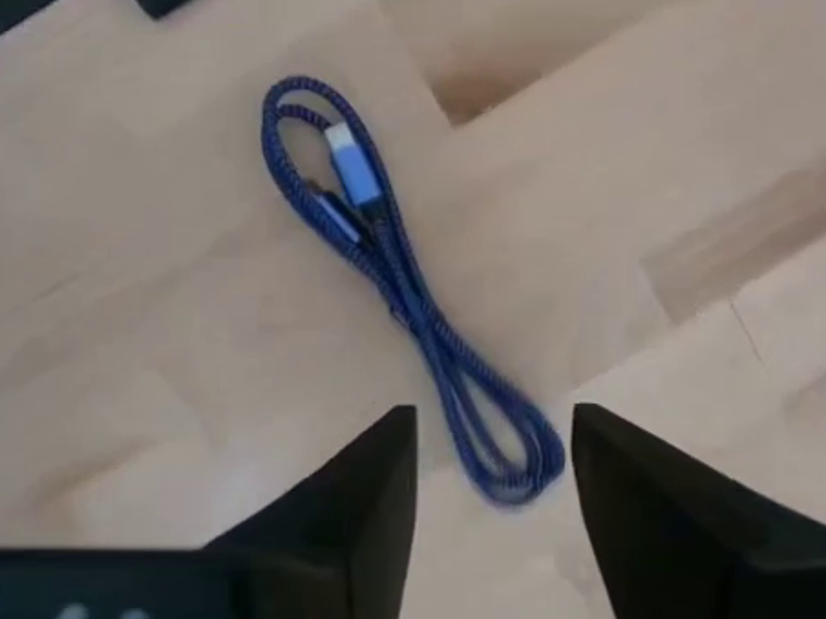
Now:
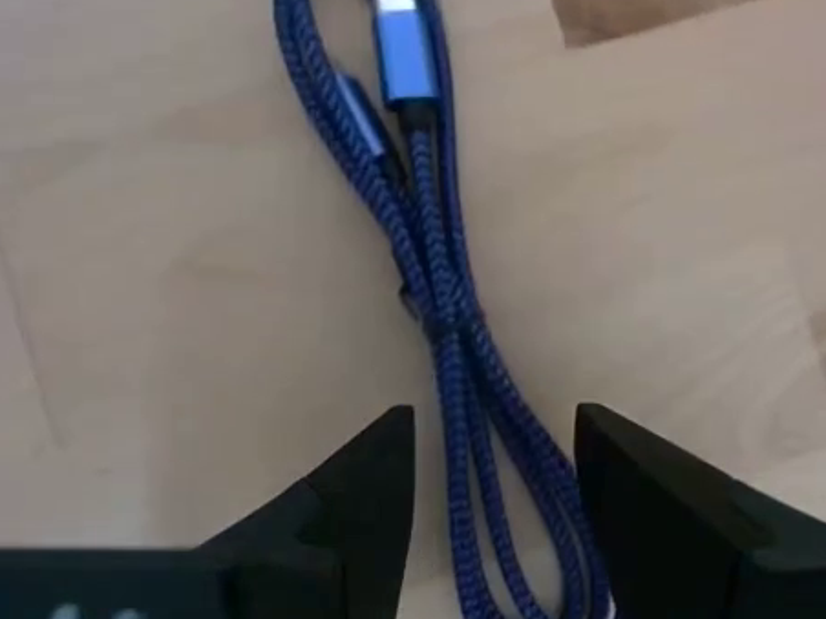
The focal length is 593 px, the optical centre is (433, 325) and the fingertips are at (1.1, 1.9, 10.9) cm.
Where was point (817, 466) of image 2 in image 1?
[659, 348]
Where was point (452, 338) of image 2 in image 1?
[427, 335]
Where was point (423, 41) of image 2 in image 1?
[366, 163]
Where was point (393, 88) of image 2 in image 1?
[355, 197]
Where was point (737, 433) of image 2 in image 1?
[606, 342]
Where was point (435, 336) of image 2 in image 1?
[417, 333]
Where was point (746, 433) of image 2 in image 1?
[611, 340]
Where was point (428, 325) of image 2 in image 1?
[412, 328]
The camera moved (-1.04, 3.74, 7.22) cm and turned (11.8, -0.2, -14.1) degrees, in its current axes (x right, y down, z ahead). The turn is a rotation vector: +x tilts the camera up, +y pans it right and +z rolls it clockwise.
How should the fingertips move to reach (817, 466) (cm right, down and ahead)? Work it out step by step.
Match in image 1: (659, 348)
Lens distortion: small
Corrected for the turn = (659, 348) rotated by (-11.8, 0.2, 14.1) degrees = (642, 530)
Disparity in x = 642 - 817 = -175 px
Pixels from centre = 642 - 433 = 209 px
Depth = (focal length · move right - pixels from centre · move ahead) / disparity = (593 · (-1.04) - 209 · 7.22) / (-175) = (-616.72 - 1508.98) / (-175) = -2125.7 / (-175) = 12.1 cm
Right of the camera = (x - centre x) · depth / focal length = (817 - 433) · 12.1 / 593 = 7.8 cm
Down from the camera = (y - centre y) · depth / focal length = (466 - 325) · 12.1 / 593 = 2.9 cm
Offset = (right, down, depth) - fingertips = (7.8, 2.9, 12.1) - (1.1, 1.9, 10.9) = (6.7, 1.0, 1.2) cm
Between the fingers? no
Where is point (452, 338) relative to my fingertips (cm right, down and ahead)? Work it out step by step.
Match in image 1: (427, 335)
Lens distortion: small
Corrected for the turn = (427, 335) rotated by (-11.8, 0.2, 14.1) degrees = (411, 457)
Disparity in y = 457 - 338 = 119 px
Pixels from centre = 457 - 325 = 132 px
Depth = (focal length · move down - pixels from centre · move ahead) / disparity = (593 · 3.74 - 132 · 7.22) / 119 = (2217.82 - 953.04) / 119 = 1264.78 / 119 = 10.6 cm
Right of the camera = (x - centre x) · depth / focal length = (452 - 433) · 10.6 / 593 = 0.3 cm
Down from the camera = (y - centre y) · depth / focal length = (338 - 325) · 10.6 / 593 = 0.2 cm
Offset = (right, down, depth) - fingertips = (0.3, 0.2, 10.6) - (1.1, 1.9, 10.9) = (-0.8, -1.7, -0.3) cm
Between the fingers? maybe
